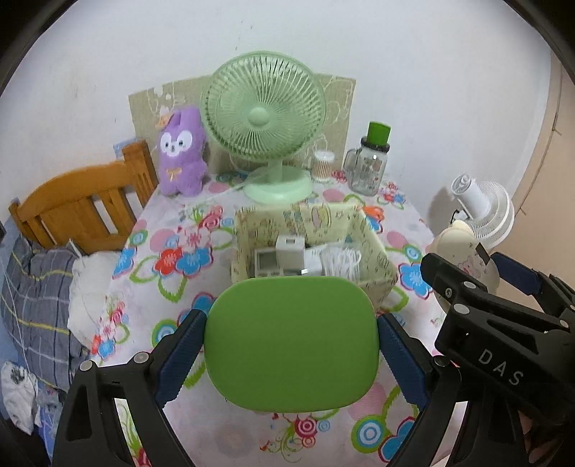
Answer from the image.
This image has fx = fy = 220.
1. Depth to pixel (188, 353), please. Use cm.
~8.6 centimeters.
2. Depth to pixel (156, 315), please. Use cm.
~29.6 centimeters.
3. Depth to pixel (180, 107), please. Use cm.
~42.4 centimeters.
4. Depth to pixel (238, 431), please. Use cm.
~19.9 centimeters.
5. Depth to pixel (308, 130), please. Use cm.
~33.8 centimeters.
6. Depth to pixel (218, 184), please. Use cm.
~54.5 centimeters.
